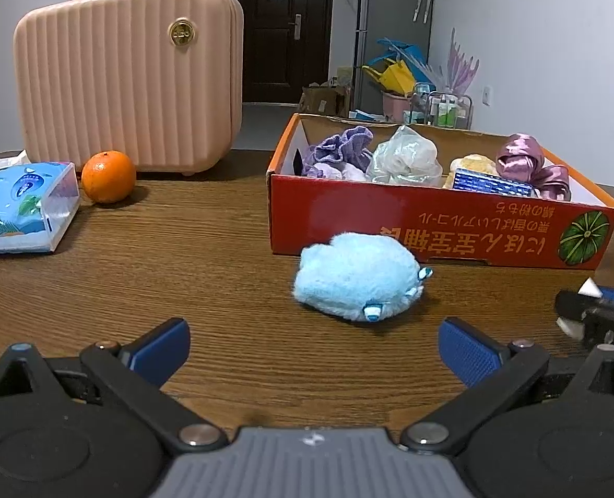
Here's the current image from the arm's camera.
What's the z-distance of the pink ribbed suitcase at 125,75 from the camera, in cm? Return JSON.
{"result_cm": 38.0}

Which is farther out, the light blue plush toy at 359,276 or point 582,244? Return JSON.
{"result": "point 582,244"}

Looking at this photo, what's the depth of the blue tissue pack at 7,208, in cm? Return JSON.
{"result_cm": 27.4}

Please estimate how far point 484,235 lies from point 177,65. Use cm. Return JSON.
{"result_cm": 35.5}

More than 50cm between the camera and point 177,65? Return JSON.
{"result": false}

